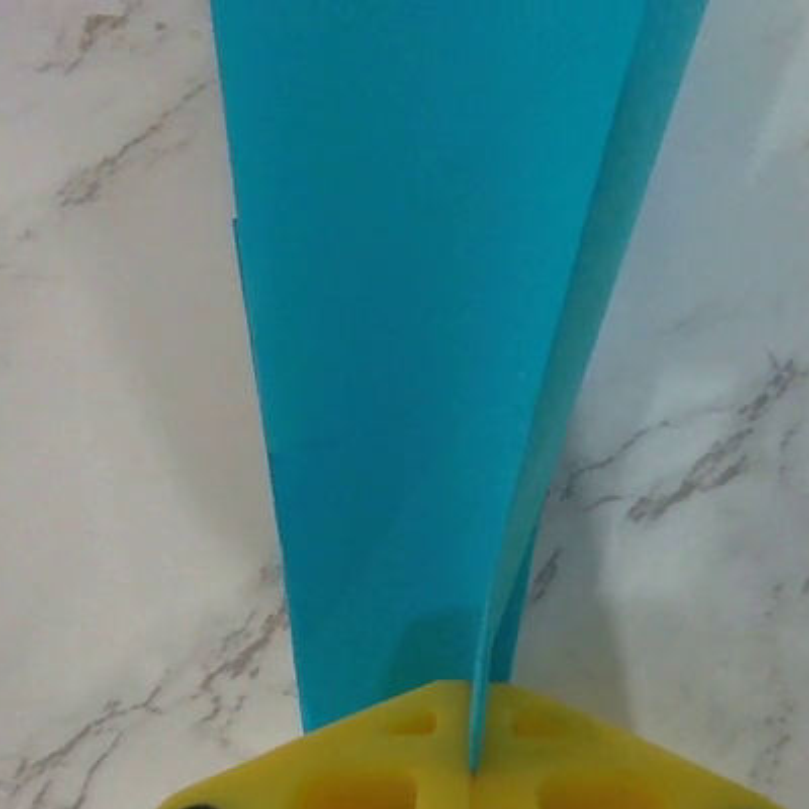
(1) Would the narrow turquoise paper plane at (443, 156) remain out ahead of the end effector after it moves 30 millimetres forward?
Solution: yes
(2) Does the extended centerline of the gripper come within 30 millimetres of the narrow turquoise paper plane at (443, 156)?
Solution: no
